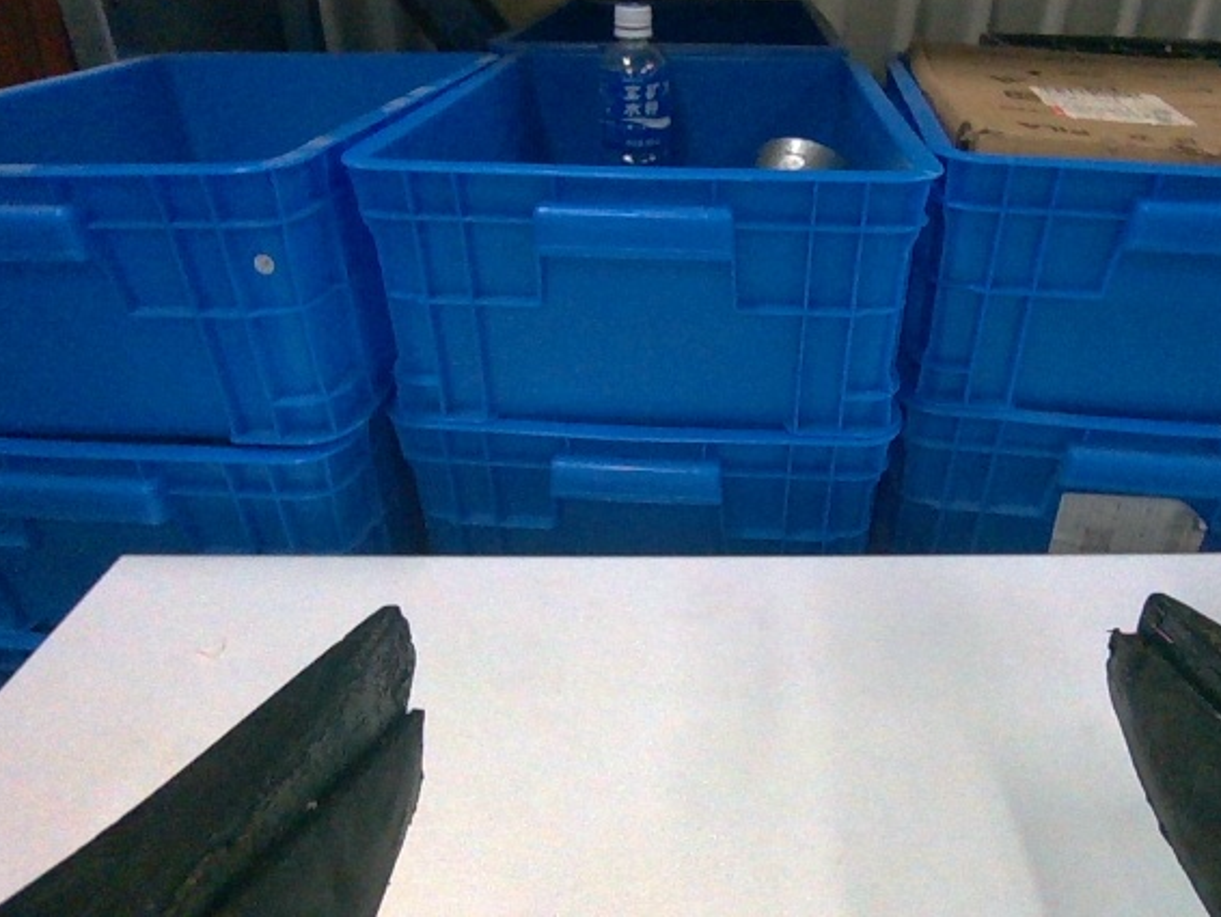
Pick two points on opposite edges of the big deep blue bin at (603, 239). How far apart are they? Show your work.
Actual size ≈ 28.7 cm
Opposite edges: (375, 237), (912, 242)
Size in the image = √((912 − 375)² + (242 − 237)²) = 537 px
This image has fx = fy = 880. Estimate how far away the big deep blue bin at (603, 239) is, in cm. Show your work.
Depth = focal length × actual size / size in the image = 880 × 28.7 / 537 = 47.0 cm
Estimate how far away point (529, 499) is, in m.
0.556
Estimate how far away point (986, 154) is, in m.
0.476
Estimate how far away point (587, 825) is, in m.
0.357
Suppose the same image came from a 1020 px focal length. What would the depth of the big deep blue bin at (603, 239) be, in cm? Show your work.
Depth = focal length × actual size / size in the image = 1020 × 28.7 / 537 = 54.5 cm
